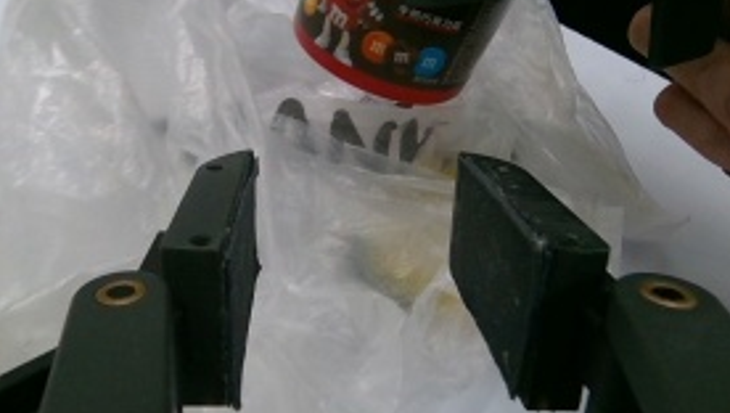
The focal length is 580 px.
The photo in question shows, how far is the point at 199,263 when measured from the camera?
0.239 feet

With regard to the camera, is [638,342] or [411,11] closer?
[638,342]

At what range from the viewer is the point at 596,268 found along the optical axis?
77 millimetres

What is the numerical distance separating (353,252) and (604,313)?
0.127 m

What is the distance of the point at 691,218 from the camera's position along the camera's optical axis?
27.0cm

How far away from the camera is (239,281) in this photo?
84 mm

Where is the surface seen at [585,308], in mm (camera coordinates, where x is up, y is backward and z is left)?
(-13, -78, -28)

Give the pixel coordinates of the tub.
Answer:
(387,38)

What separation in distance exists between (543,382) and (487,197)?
2.9 cm

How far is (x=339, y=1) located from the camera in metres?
0.168

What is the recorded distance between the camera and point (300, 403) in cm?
15.8

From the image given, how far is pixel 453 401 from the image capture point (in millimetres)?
174

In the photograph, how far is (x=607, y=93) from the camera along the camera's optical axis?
32.4 cm

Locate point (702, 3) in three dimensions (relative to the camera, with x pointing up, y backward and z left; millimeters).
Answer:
(51, -154, -85)

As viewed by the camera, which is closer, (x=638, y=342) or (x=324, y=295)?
(x=638, y=342)

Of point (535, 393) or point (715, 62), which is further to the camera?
point (715, 62)

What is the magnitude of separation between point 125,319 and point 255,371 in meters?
0.101

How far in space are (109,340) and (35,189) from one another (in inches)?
5.48
